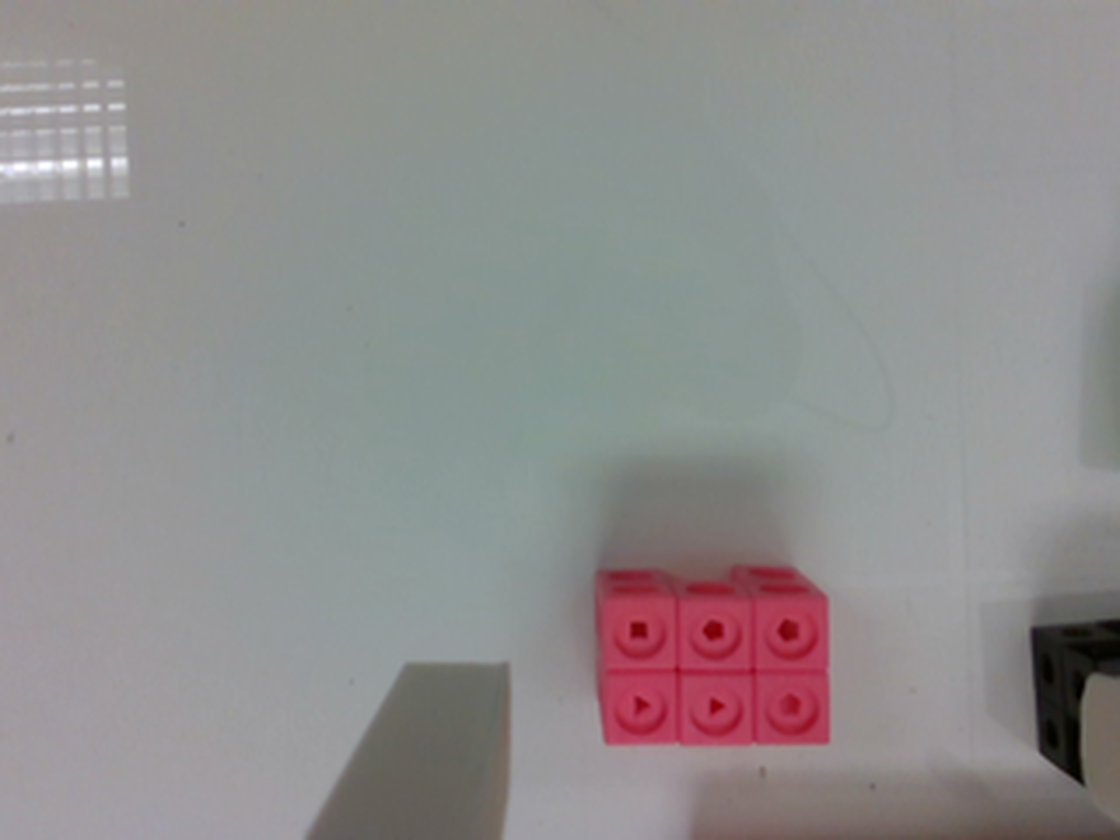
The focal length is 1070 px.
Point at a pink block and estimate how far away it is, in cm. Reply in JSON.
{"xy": [792, 701], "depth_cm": 28.5}
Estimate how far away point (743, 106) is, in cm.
31.4
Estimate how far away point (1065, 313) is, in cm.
31.7
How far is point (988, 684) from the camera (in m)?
0.320
